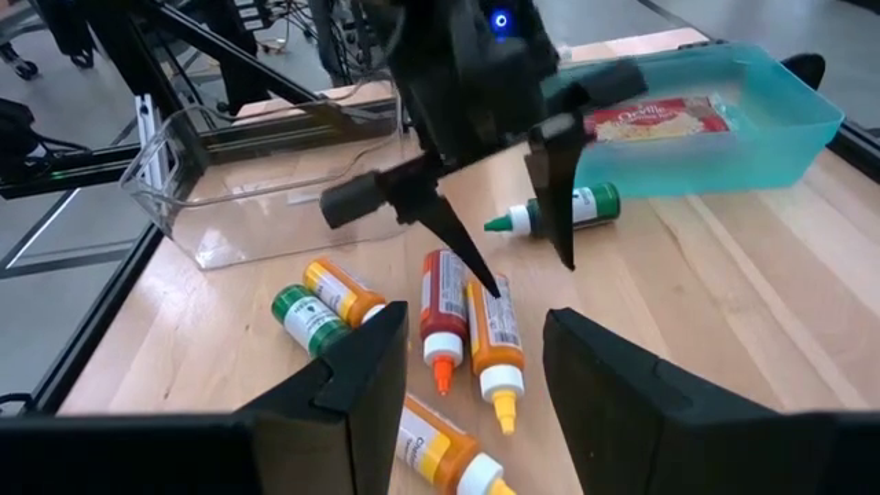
Relative to the gripper's current aim, how far over and up or down is the small yellow bottle at column 497, row 345, in metres?
Answer: right 0.028 meters, down 0.110 meters
How far above or below the gripper's pointing line is the longer yellow bottle at column 437, row 448 in the wrist camera image, in metres?
Answer: down 0.140 meters
Sideways move to line up with the longer yellow bottle at column 437, row 448, please. (in metres)
Answer: left 0.011 meters
How far does the hand need to go straight ahead to be even with the small yellow bottle at column 497, row 345, in metres?
Answer: 0.157 meters
